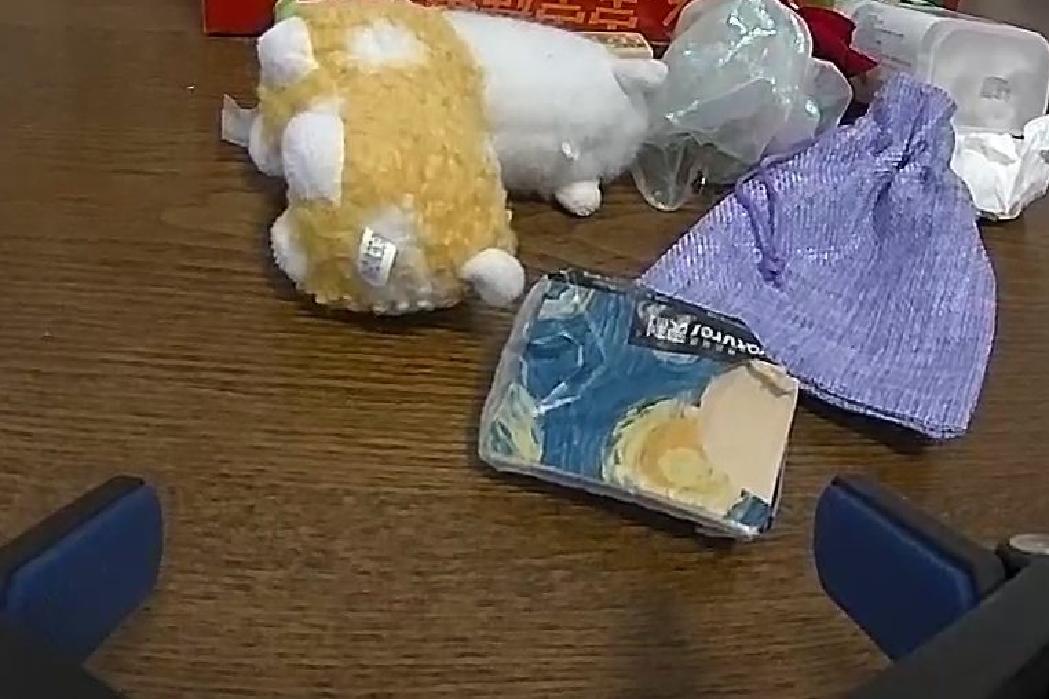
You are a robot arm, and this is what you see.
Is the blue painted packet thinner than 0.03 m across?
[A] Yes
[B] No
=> [B]
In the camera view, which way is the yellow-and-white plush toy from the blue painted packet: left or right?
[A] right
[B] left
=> [B]
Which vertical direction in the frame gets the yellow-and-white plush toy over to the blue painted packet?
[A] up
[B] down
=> [B]
